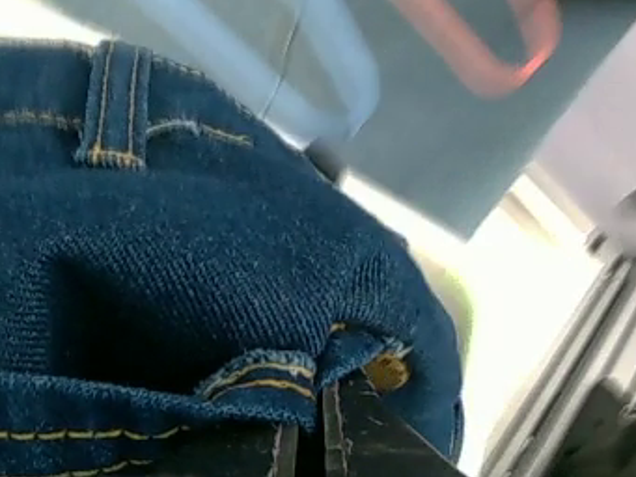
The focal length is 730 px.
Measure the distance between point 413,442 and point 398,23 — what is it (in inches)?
14.16

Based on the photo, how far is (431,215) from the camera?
0.464m

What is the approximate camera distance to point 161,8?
0.527 metres

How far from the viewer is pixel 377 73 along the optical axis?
1.463ft

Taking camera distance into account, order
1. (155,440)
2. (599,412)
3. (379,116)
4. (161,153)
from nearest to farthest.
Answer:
(155,440) → (161,153) → (379,116) → (599,412)

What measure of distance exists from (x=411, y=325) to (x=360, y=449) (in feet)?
0.125

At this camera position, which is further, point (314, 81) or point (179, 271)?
point (314, 81)

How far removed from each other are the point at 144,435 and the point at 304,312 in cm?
2.9

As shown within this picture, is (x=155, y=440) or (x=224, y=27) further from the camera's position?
(x=224, y=27)

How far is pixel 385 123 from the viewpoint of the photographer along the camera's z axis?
0.462 metres

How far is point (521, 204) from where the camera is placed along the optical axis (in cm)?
68.0

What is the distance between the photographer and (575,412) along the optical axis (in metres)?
0.590

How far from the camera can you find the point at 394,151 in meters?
0.467

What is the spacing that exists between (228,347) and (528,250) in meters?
0.599

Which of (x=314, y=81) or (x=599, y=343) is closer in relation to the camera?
(x=314, y=81)

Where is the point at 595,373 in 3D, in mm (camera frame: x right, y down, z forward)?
(243, 118, 626)

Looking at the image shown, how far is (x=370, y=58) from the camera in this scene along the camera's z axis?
0.443 meters

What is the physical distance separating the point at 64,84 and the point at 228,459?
0.291 ft

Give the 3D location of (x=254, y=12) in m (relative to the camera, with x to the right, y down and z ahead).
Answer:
(-0.041, -0.147, 0.477)

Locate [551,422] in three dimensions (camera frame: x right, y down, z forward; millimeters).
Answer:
(189, 149, 580)

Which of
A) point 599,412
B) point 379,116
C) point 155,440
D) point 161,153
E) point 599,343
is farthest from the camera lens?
point 599,343

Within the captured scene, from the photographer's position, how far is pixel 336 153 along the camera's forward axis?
1.636 feet

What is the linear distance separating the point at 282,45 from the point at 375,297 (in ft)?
1.272
